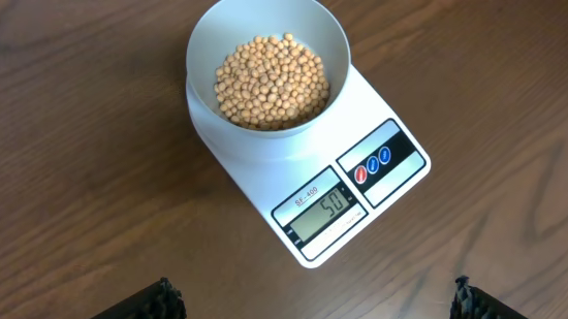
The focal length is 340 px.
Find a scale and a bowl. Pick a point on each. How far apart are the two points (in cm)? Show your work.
Scale: pixel (322, 173), depth ≈ 29.4 cm
Bowl: pixel (238, 20), depth ≈ 26.8 cm
Offset in the image plane ≈ 14.0 cm
Depth offset = 29.4 - 26.8 = 2.6 cm
Distance = sqrt(offset in the image plane^2 + depth offset^2) = sqrt(14.0^2 + 2.6^2) = 14.2 cm
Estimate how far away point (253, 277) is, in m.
0.293
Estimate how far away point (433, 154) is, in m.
0.328
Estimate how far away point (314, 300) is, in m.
0.293
